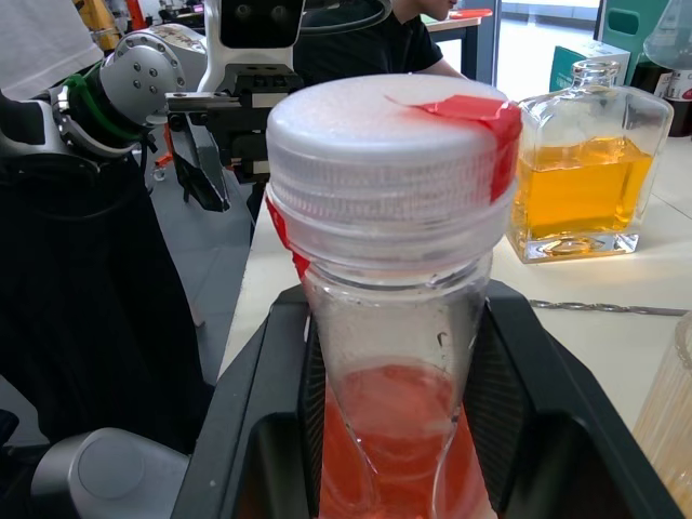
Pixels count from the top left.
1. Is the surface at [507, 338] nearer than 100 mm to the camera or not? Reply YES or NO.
YES.
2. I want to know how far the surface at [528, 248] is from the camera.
Approximately 332 mm.
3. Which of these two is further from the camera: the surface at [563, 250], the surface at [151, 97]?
The surface at [563, 250].
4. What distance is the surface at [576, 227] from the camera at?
Approximately 319 mm.
